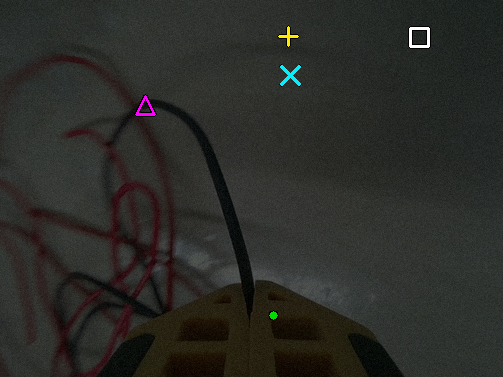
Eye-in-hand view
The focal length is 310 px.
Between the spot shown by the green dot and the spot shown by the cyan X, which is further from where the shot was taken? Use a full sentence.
Comparing the spot shown by the green dot and the spot shown by the cyan X, the more distant object is the spot shown by the cyan X.
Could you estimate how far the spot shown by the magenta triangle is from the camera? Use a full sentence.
From the lens, the spot shown by the magenta triangle is about 157 mm away.
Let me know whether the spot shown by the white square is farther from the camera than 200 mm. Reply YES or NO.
NO
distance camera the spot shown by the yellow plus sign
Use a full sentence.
The camera is separated from the spot shown by the yellow plus sign by 136 mm.
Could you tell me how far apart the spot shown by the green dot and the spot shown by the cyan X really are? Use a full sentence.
The Euclidean distance from the spot shown by the green dot to the spot shown by the cyan X measures 105 mm.
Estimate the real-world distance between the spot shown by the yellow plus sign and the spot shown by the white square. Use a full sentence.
The spot shown by the yellow plus sign and the spot shown by the white square sit about 53 mm from each other.
